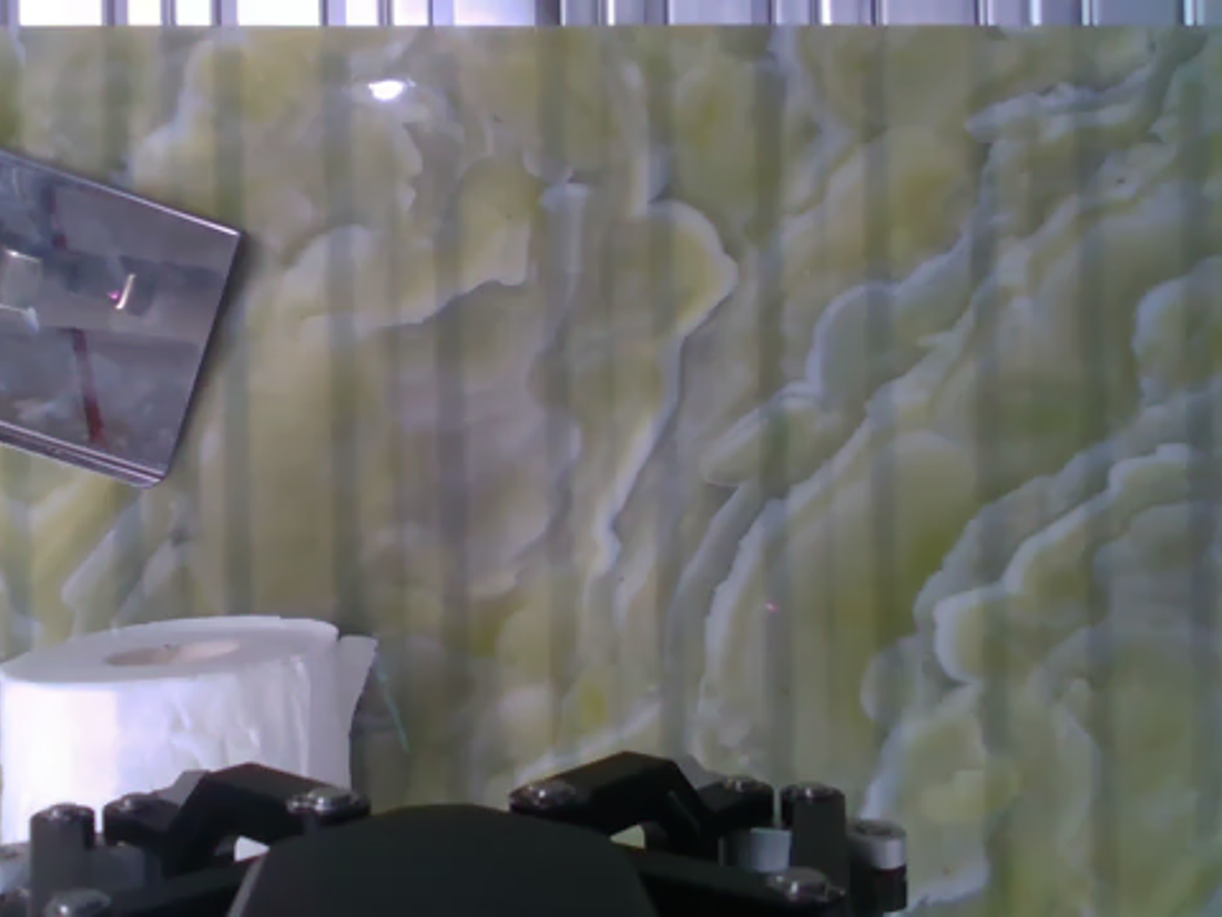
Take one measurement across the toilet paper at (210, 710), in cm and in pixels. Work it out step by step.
Physical span ≈ 12.6 cm
Edge pixels: (1, 746), (362, 685)
Span in the image = √((362 - 1)² + (746 - 685)²) = 366 px
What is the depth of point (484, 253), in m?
0.43
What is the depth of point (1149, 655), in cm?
43.0
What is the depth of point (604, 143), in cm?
42.8
